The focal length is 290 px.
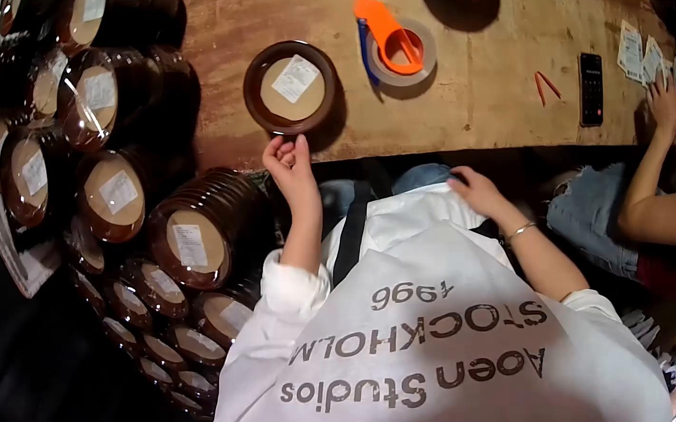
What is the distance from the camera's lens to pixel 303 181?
37.5 centimetres

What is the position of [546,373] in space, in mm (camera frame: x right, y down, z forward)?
(135, 115, 136)

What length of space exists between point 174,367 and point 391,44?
834mm

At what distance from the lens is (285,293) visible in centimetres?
35.2

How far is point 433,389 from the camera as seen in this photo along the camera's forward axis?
15.9cm

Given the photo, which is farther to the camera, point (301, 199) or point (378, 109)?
point (378, 109)

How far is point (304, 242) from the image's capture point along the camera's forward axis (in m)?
0.378

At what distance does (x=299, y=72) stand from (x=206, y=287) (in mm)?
356

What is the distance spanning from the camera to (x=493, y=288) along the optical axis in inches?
8.18

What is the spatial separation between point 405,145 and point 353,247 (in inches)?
8.74

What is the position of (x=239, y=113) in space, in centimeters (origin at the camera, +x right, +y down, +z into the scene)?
(-18.7, -17.9, 50.3)

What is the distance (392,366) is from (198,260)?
347 millimetres

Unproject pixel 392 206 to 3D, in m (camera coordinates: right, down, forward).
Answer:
(0.086, -0.007, 0.460)

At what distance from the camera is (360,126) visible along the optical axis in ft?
1.636

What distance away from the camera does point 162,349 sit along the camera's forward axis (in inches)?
21.69

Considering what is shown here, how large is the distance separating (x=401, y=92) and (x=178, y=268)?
18.30 inches

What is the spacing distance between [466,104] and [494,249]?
27.2 cm

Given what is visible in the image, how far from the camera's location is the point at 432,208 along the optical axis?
0.422m

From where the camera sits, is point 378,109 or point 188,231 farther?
point 378,109

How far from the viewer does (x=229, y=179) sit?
45.7 centimetres
